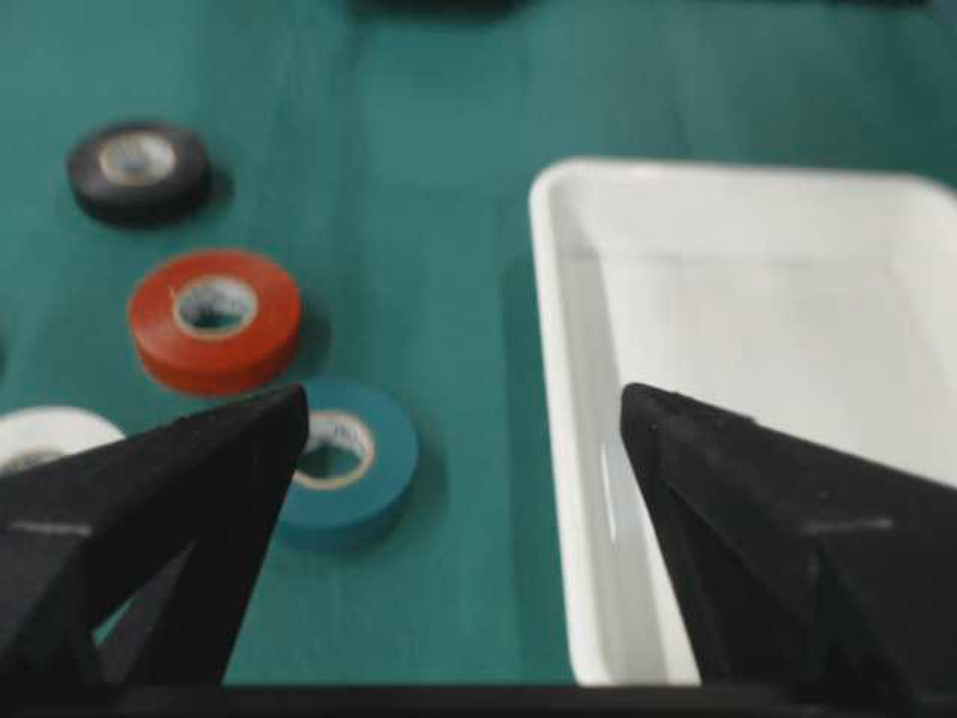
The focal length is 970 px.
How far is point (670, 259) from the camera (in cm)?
49.2
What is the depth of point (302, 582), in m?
0.36
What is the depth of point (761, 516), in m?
0.10
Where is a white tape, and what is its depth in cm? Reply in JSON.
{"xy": [38, 434], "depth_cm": 37.2}
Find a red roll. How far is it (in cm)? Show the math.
Position in the image: (214, 317)
Edge pixels: (130, 322), (298, 322)
Size in the image = 298 - 130 = 168 px
True size: about 7.0 cm
Distance from the camera = focal length * true size / size in the image = 970 * 7.0 / 168 = 40.4 cm
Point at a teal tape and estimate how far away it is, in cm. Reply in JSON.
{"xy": [337, 512], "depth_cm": 35.8}
